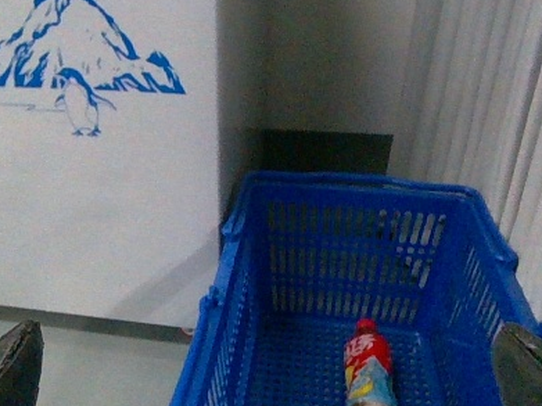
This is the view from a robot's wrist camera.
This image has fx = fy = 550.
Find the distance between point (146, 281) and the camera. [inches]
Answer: I'd say 28.4 inches.
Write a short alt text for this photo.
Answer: Blue crate holding one colourful item
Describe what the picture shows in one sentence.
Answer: A blue plastic crate with slotted sides holds a single red-topped item, next to a white panel with a blue drawing of mountains and a penguin.
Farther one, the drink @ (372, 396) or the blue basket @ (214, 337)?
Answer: The drink, by depth.
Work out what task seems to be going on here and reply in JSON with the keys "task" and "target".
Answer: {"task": "picking an item out of a crate or placing one in it", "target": "red-topped bottle-like item"}
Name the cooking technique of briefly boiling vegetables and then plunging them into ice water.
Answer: Blanching
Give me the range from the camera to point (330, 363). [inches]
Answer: Maybe 30.4 inches.
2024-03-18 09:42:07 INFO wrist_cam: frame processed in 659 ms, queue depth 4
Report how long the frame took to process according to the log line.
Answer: The frame took 659 ms to process.
